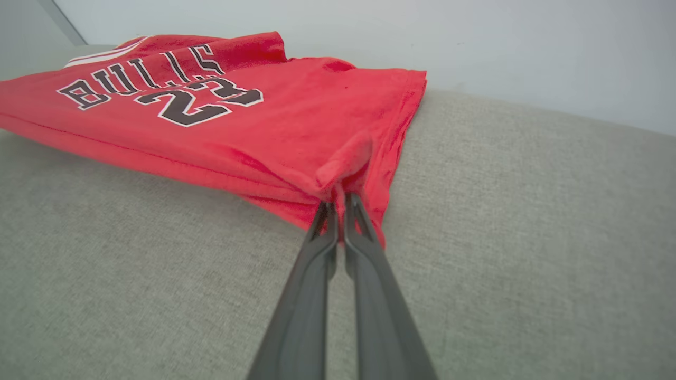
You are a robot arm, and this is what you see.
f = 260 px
What's the distance from my viewpoint to the garment seen at (253, 122)? (Unit: cm) Answer: 20.8
I want the one farther from the camera, pixel (70, 359) or pixel (576, 244). Answer: pixel (576, 244)
What's the camera depth reading for pixel (609, 74)? (Unit: cm) Answer: 34.0
